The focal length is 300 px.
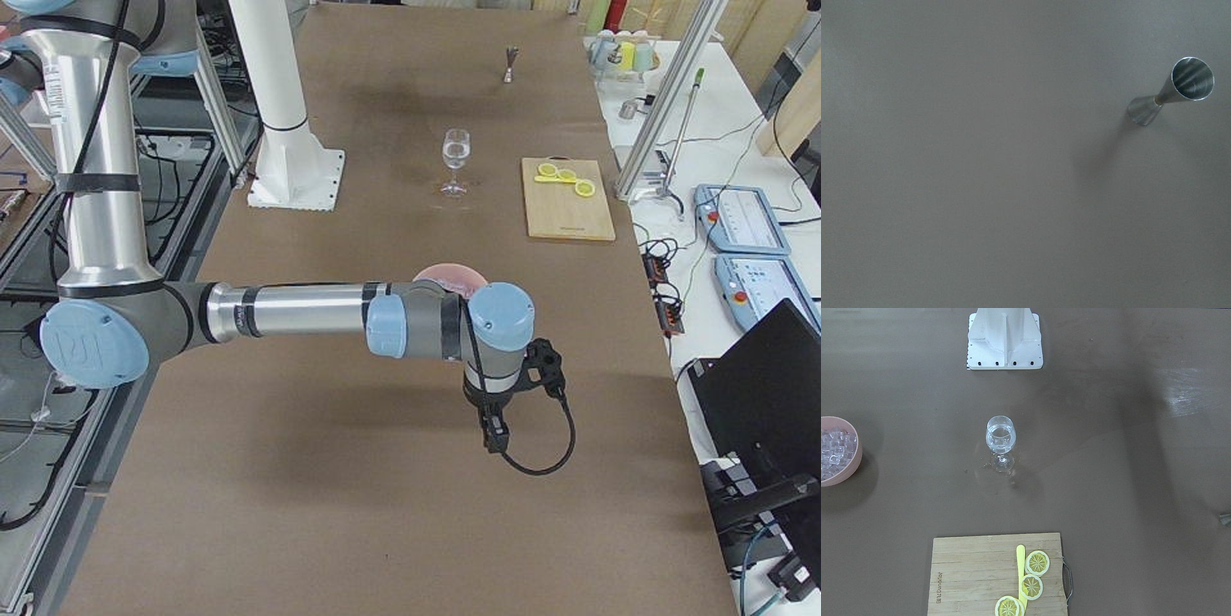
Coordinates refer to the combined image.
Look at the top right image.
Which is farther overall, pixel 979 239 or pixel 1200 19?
pixel 1200 19

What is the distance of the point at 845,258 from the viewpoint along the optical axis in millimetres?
361

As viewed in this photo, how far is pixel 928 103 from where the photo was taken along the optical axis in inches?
15.81

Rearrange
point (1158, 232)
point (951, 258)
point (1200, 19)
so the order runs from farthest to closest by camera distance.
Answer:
point (1200, 19)
point (1158, 232)
point (951, 258)

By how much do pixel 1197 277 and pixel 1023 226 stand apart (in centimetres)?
23.7

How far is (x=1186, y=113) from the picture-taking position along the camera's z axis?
427 mm

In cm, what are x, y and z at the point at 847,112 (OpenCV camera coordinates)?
(-23.5, -5.8, 39.1)

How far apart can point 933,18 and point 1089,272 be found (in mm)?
406

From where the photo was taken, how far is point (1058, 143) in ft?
1.33

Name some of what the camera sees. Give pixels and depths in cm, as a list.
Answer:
- steel jigger (1172,94): 31.9 cm

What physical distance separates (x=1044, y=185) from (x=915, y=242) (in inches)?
7.01

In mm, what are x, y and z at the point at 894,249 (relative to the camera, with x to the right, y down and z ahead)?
(-162, 115, 367)

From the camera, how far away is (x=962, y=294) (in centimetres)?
36.4

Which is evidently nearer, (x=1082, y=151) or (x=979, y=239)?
(x=979, y=239)

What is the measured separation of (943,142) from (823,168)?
153 mm

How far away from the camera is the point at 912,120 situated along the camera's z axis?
0.40m

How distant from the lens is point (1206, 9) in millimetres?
460

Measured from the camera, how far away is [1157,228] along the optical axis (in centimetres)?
39.6
